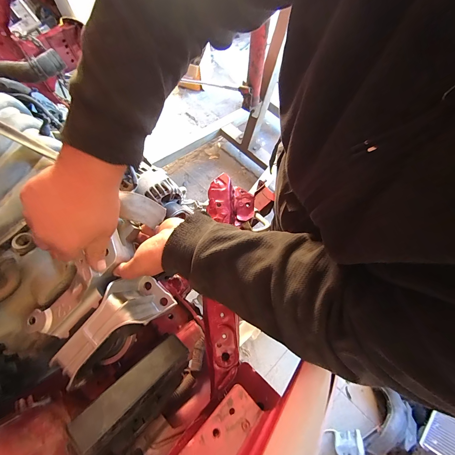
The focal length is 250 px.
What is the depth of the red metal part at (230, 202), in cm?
46.3
